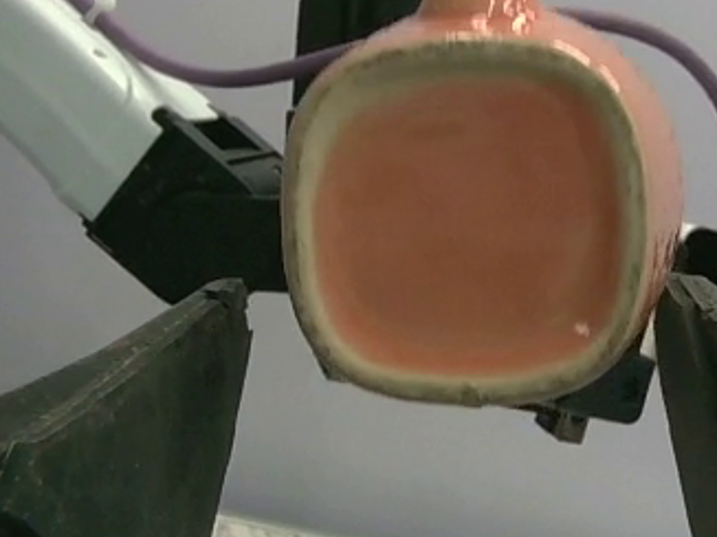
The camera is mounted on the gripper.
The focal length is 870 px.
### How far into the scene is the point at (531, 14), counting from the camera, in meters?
0.102 m

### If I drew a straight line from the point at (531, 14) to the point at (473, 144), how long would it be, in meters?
0.020 m

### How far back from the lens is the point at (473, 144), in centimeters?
9.5 cm

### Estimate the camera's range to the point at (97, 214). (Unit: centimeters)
34.3 cm

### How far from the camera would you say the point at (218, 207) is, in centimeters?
32.8 cm

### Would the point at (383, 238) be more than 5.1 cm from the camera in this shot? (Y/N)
Y

